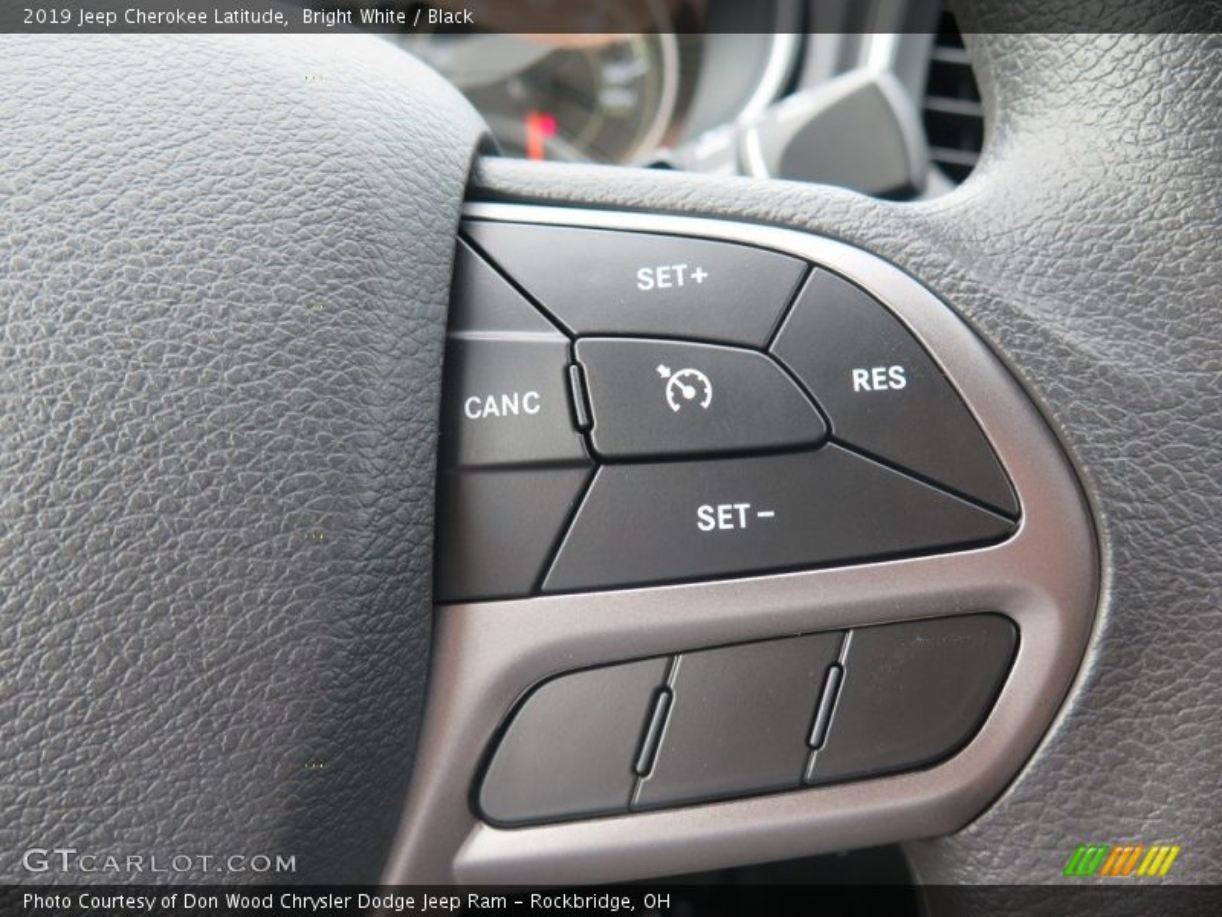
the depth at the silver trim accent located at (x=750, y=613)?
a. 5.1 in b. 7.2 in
b.

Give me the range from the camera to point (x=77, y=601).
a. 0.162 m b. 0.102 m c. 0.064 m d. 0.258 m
a.

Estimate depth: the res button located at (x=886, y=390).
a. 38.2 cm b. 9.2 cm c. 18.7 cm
c.

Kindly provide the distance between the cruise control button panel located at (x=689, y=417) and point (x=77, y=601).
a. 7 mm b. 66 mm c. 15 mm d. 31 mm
b.

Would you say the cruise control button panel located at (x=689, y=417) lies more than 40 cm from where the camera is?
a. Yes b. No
b.

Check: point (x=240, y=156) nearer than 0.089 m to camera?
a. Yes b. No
b.

